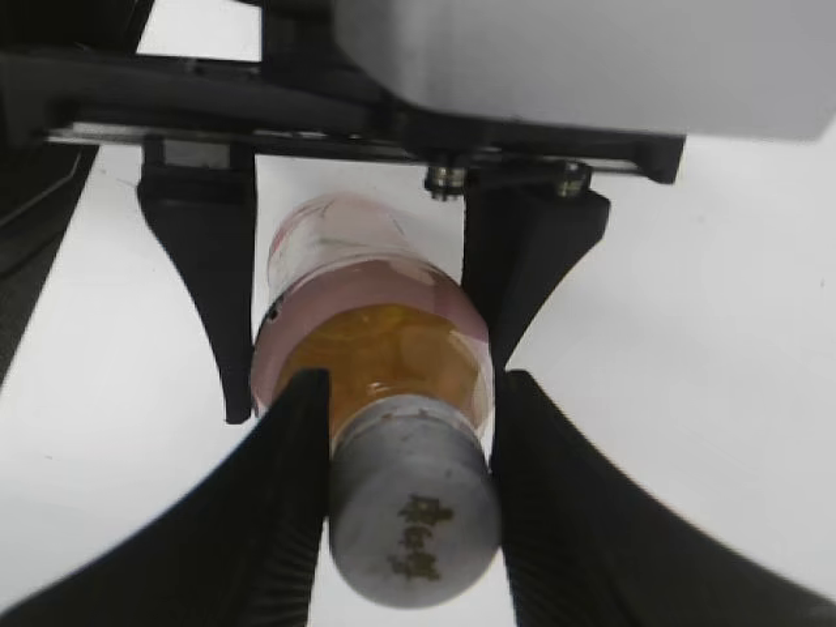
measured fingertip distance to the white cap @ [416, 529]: 2.6 centimetres
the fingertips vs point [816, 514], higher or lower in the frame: higher
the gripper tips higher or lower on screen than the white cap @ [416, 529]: higher
